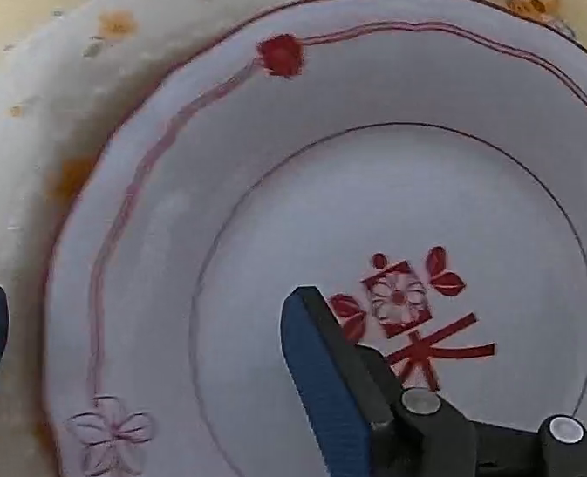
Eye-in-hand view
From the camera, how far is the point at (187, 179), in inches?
5.0 inches
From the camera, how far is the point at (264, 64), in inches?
5.1 inches
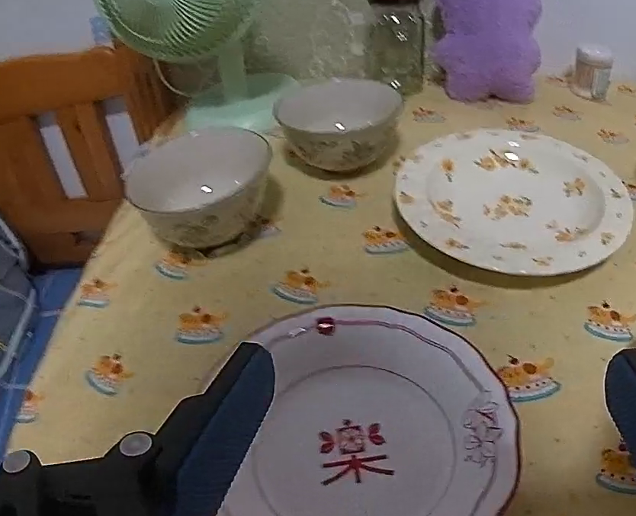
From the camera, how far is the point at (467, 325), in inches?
12.2 inches
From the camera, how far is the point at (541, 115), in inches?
20.7 inches
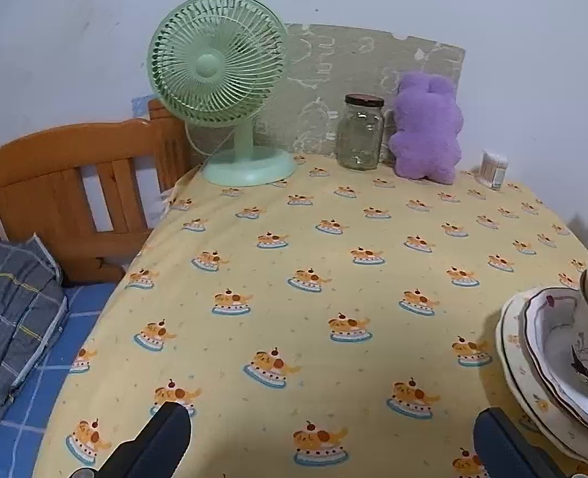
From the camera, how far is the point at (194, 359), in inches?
10.5 inches
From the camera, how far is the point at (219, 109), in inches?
18.8 inches
